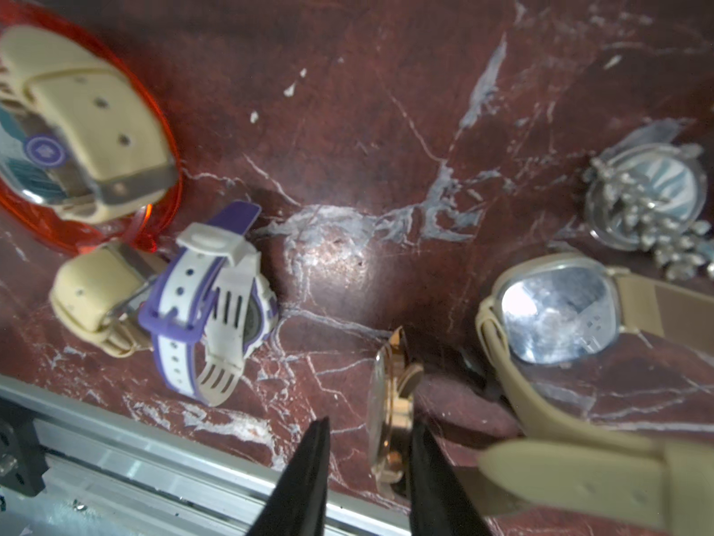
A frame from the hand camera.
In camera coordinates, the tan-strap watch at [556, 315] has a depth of 95 mm.
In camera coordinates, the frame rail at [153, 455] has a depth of 186 mm.
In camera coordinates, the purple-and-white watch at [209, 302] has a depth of 87 mm.
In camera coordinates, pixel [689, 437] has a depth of 102 mm.
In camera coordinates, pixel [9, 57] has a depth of 57 mm.
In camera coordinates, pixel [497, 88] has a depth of 82 mm.
